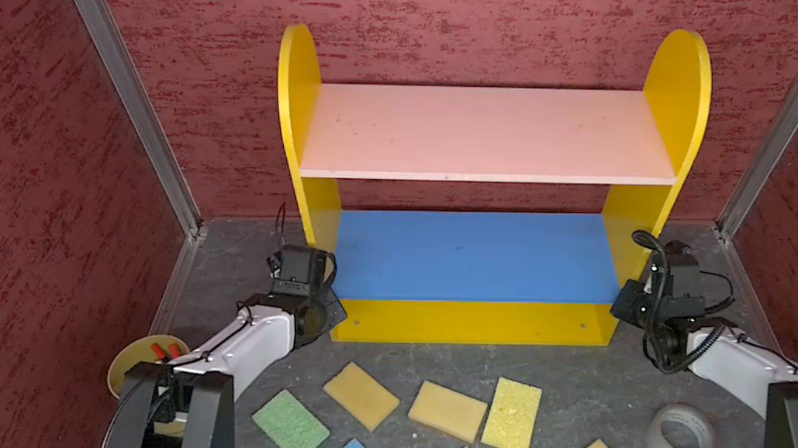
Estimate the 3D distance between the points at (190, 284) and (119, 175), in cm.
25.2
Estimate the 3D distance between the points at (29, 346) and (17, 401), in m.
0.074
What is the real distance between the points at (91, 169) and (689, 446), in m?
1.082
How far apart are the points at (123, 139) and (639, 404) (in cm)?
103.1
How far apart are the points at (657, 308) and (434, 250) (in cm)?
39.2
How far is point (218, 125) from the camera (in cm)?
108.9
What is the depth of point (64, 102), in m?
0.845
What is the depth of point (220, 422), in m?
0.493
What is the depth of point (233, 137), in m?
1.098
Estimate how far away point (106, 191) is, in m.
0.960
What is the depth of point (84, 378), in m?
0.898
